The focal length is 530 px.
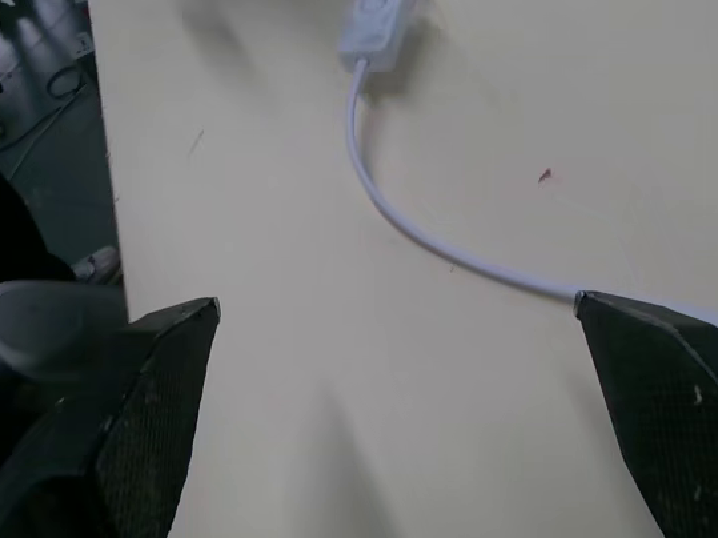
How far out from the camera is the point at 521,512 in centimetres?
13.5

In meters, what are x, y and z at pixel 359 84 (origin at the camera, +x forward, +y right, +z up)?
(0.227, 0.000, 0.080)

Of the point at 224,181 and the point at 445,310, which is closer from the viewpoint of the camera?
the point at 445,310

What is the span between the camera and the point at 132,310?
22.2 centimetres

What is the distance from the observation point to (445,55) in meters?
0.240

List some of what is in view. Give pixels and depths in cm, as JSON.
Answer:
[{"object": "switch", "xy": [380, 23], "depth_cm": 22.0}]

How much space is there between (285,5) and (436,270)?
0.610 ft

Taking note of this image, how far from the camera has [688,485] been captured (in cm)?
7.0

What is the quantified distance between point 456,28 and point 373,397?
18.1 centimetres

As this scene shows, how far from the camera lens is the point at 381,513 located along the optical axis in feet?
0.475

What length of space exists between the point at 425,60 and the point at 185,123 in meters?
0.118

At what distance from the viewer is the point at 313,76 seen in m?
0.248

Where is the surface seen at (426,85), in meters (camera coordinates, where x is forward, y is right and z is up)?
(0.233, 0.030, 0.081)

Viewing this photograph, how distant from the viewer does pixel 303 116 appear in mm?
236

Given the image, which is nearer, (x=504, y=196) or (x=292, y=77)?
(x=504, y=196)

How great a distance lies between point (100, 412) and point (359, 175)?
16.3 cm

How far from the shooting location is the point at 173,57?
27.8 centimetres

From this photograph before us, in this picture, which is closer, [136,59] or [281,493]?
[281,493]
